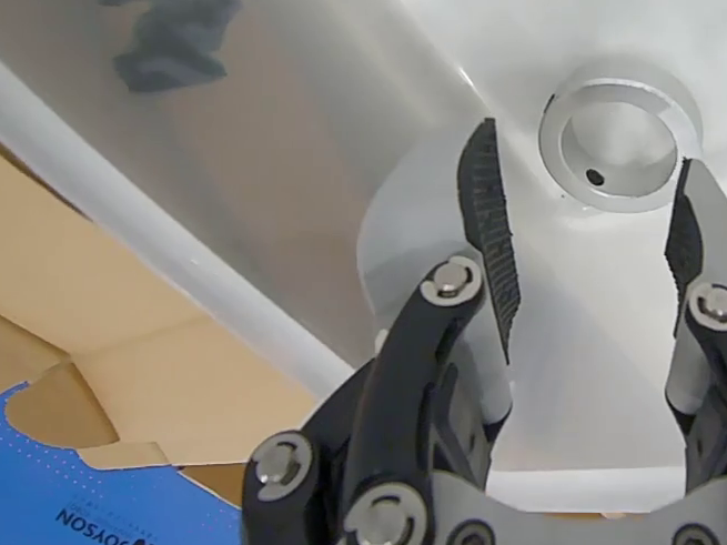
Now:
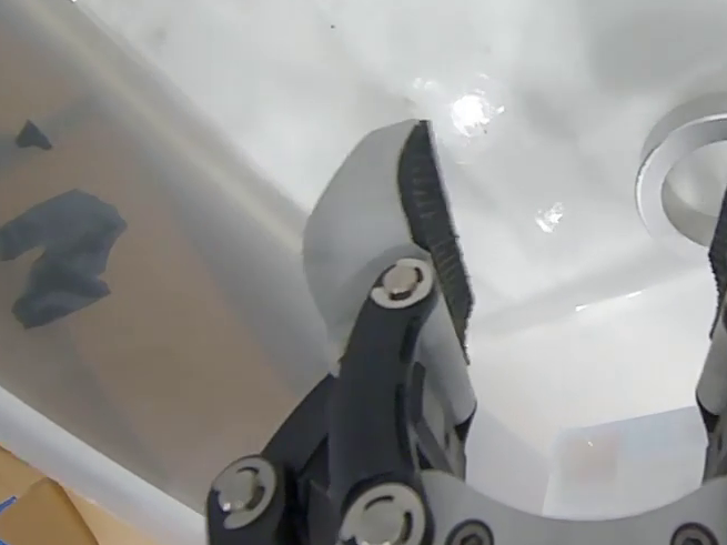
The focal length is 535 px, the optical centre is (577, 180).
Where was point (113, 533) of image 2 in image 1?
[138, 422]
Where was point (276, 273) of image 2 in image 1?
[395, 101]
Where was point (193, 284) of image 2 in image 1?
[314, 90]
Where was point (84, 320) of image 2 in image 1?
[198, 98]
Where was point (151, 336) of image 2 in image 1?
[271, 135]
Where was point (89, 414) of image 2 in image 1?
[201, 208]
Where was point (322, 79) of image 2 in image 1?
out of view
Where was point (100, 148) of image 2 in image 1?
out of view
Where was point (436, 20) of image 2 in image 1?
out of view
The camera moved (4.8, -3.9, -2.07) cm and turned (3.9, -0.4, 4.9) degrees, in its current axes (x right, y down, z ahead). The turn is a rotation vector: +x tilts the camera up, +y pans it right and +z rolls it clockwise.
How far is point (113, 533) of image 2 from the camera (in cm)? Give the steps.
Match in image 1: (138, 422)
Lens distortion: too large to triangulate
Depth ≈ 32.0 cm
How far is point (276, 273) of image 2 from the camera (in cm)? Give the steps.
Match in image 1: (395, 101)
Lens distortion: small
With the camera's turn undone = (395, 101) rotated by (-3.9, 0.4, -4.9) degrees = (396, 153)
Parallax in x = 396 - 276 = 120 px
Pixels from centre = 396 - 577 = -181 px
Depth = (focal length · move right - pixels from centre · move ahead) / parallax = (535 · 4.8 - (-181) · (-2.07)) / 120 = (2568 - 374.67) / 120 = 2193.33 / 120 = 18.3 cm
